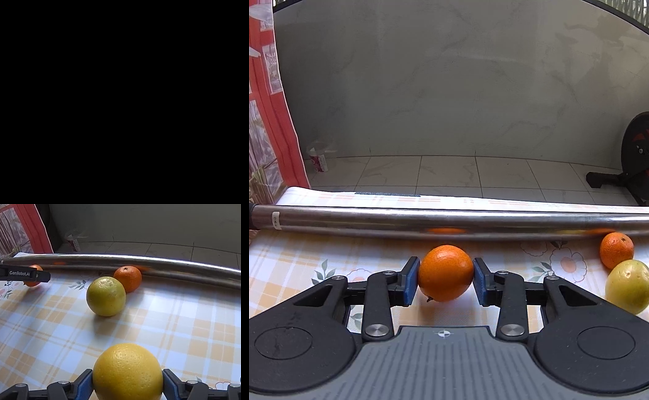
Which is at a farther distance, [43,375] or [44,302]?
[44,302]

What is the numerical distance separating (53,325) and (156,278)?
15.6cm

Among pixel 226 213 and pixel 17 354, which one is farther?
pixel 226 213

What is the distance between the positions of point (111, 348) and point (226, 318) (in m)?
0.151

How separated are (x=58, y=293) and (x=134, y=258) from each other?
12.7 cm

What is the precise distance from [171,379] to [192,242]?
1.284 meters

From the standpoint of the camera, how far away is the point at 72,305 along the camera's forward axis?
0.885 ft

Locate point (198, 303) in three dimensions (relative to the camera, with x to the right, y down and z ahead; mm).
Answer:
(96, 1, 229)

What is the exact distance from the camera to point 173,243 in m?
1.292

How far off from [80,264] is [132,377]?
0.248 m

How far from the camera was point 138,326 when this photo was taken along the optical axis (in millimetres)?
222

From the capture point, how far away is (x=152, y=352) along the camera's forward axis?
19.3cm

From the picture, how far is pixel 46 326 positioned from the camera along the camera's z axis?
0.820 feet

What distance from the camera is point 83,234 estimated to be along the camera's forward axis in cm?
148.0

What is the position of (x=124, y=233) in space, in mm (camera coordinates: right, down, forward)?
(30, -507, 1385)

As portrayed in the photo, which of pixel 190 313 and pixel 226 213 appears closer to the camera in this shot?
pixel 190 313

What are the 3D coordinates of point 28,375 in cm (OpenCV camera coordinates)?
(-10.9, 8.2, 19.9)

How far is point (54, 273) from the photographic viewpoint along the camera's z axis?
34.4 centimetres

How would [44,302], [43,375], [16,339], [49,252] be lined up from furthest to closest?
1. [49,252]
2. [44,302]
3. [16,339]
4. [43,375]

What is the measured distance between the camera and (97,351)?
207 millimetres

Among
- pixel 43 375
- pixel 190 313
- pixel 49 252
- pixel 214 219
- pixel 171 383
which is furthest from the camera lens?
pixel 214 219

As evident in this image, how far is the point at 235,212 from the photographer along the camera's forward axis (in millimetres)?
941

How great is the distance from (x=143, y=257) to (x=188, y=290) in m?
0.079
